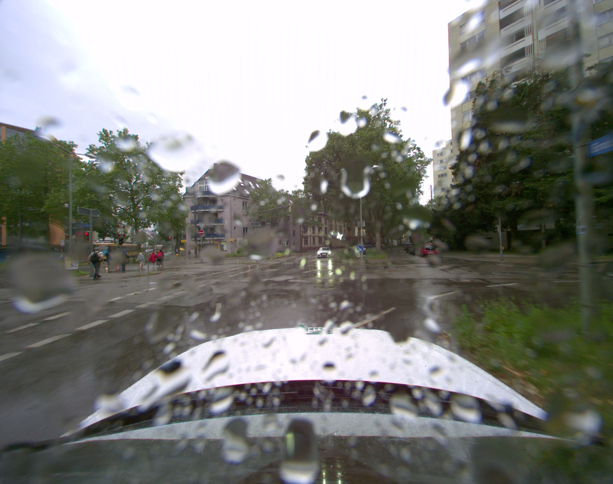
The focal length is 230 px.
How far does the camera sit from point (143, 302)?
6.22m

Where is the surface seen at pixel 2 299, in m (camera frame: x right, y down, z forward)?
(-10.25, 1.93, 7.61)

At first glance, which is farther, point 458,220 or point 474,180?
point 458,220

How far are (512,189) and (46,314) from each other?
30316 mm

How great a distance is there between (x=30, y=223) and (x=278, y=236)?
40.4 m

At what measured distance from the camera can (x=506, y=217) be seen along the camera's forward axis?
921 inches

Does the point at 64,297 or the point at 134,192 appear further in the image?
the point at 134,192

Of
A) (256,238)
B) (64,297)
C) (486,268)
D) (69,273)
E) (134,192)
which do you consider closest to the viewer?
(64,297)

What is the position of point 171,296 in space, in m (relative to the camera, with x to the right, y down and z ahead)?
(-4.27, 1.68, 7.02)

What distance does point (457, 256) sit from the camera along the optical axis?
2392 centimetres

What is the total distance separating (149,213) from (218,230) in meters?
19.8

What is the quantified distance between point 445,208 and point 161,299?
3533cm

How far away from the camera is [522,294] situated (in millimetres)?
6115

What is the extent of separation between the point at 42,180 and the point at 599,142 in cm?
4792

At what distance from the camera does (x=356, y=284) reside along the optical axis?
19008 mm

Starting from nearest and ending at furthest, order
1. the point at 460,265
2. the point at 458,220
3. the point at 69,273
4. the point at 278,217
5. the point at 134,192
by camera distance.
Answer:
the point at 69,273, the point at 134,192, the point at 458,220, the point at 460,265, the point at 278,217

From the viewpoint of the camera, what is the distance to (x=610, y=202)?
54.0 ft

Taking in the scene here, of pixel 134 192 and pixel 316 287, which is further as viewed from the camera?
pixel 134 192

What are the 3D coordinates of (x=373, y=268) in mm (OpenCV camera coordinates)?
(5157, 2312, 19019)

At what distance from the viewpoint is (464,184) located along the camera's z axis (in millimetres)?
26425

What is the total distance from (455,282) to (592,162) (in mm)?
21942

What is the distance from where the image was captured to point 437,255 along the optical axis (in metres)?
26.2

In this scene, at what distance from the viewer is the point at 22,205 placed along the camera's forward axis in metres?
30.3
